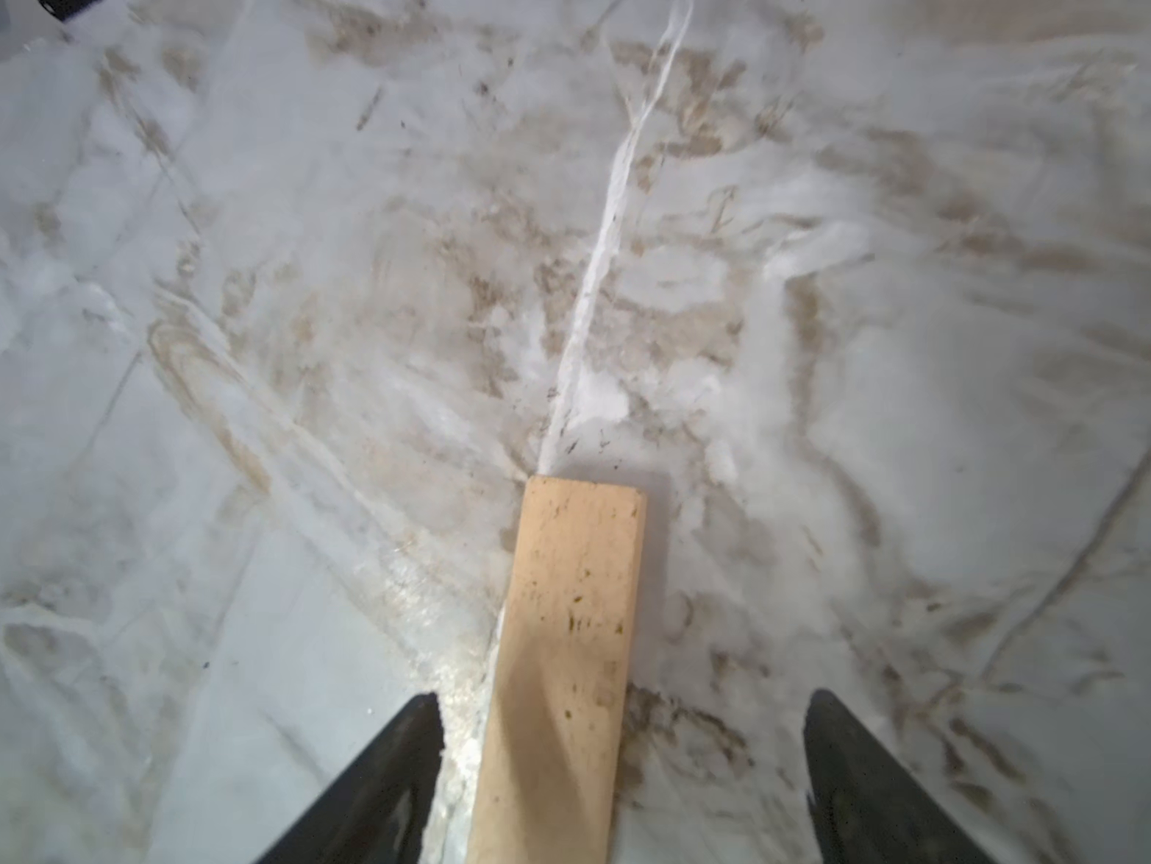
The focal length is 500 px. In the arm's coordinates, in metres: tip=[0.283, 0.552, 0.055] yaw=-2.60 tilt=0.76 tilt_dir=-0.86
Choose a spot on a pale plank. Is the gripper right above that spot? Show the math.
Pale plank: at (568, 650)
Going straight down, the gripper lands at: (643, 694)
Gap right in the image ≈ -0.016 m
Gap up in the image ≈ 0.011 m
Image right, in the arm's axes = (cos(yaw), sin(yaw)) = (cos(-2.60), sin(-2.60)) = (-0.857, -0.516)
Image up, in the arm's axes = (-sin(yaw), cos(yaw)) = (0.516, -0.857)
Move = gap right × image right + gap up × image up = -0.016 × (-0.857, -0.516) + 0.011 × (0.516, -0.857) = (0.019, -0.001) m
New position = tip + move = (0.283, 0.552) + (0.019, -0.001) = (0.302, 0.551) m
Length of the move = √(0.019² + (-0.001)²) = 0.019 m
Lined up (within 0.02 m)? 0.019 < 0.02, so yes
